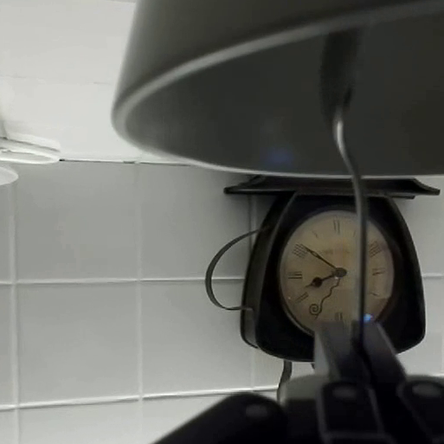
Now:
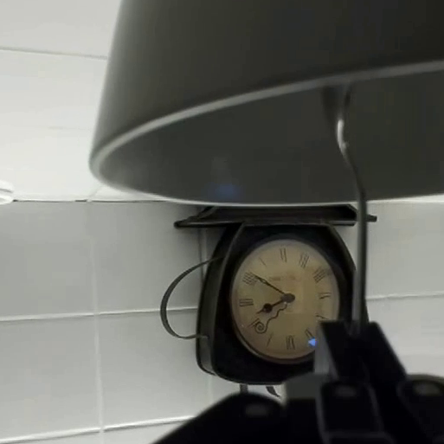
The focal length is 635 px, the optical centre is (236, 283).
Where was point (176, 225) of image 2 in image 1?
[227, 191]
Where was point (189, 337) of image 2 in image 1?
[233, 309]
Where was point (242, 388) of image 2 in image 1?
[286, 364]
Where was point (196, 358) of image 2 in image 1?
[240, 331]
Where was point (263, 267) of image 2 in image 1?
[315, 238]
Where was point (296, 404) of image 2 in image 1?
on the gripper
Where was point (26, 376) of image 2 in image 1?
[67, 340]
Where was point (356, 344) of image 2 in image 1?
on the gripper
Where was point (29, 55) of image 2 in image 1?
out of view
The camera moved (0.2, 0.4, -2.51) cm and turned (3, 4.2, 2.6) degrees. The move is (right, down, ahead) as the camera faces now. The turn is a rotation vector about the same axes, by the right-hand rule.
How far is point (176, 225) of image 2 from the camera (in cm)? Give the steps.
Same point in image 1: (227, 191)
Lens distortion: small
Corrected for the turn = (227, 191) rotated by (-3, -4.2, -2.6) degrees = (177, 226)
Parallax in x = 177 - 176 = 1 px, too small to triangulate
Estimated depth ≈ 62.9 cm
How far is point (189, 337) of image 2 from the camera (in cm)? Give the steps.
Same point in image 1: (233, 309)
Lens distortion: small
Corrected for the turn = (233, 309) rotated by (-3, -4.2, -2.6) degrees = (188, 344)
Parallax in y = 344 - 337 = 7 px, too small to triangulate
Estimated depth ≈ 64.3 cm
